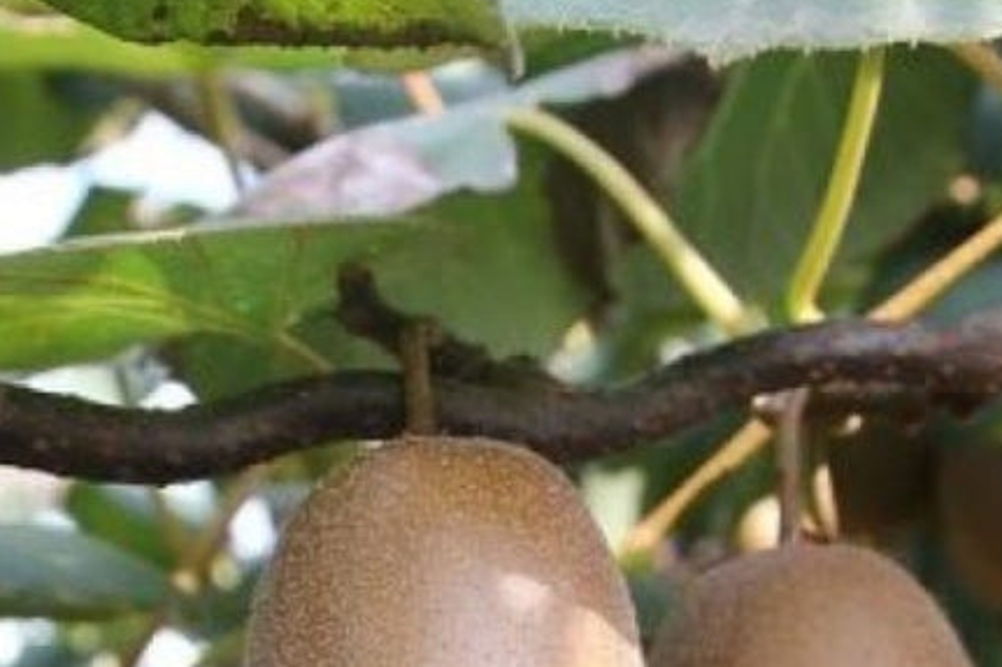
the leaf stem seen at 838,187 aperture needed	0.4 cm.
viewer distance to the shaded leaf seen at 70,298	45.5 cm.
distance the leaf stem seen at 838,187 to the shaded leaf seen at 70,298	10.6 cm.
